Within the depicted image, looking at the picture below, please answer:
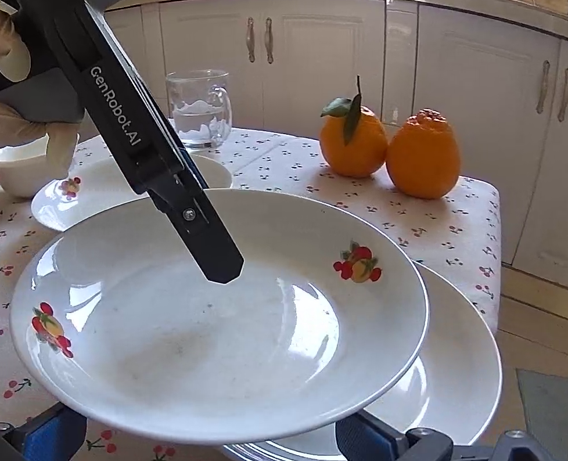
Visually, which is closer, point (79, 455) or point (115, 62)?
point (115, 62)

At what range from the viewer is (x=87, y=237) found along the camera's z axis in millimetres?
174

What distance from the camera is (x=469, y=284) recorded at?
0.325 metres

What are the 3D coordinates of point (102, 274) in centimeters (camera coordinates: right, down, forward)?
(-7.7, 1.7, 17.3)

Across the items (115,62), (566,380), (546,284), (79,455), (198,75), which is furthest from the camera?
(546,284)

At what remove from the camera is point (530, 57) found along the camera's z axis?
0.933 metres

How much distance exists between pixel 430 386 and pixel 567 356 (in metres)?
1.111

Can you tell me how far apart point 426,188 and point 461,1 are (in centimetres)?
79.1

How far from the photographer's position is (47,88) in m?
0.173

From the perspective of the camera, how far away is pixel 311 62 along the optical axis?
1.224 meters

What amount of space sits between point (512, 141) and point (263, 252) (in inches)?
42.79

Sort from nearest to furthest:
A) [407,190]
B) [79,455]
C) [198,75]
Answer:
1. [79,455]
2. [407,190]
3. [198,75]

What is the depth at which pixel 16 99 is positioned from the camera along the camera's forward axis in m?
0.172

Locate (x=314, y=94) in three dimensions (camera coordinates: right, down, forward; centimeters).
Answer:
(10.1, -41.2, 126.7)

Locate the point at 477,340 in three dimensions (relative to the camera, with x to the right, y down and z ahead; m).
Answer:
(0.111, 0.057, 0.223)

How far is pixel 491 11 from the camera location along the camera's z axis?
2.949 ft

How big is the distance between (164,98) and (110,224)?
4.747 feet

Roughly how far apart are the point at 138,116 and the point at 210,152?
0.416 m

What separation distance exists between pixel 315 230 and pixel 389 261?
0.044 meters

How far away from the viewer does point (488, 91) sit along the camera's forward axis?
103.2cm

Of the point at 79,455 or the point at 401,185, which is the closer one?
the point at 79,455

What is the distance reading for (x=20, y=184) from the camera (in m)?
0.408

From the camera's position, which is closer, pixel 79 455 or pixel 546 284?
pixel 79 455
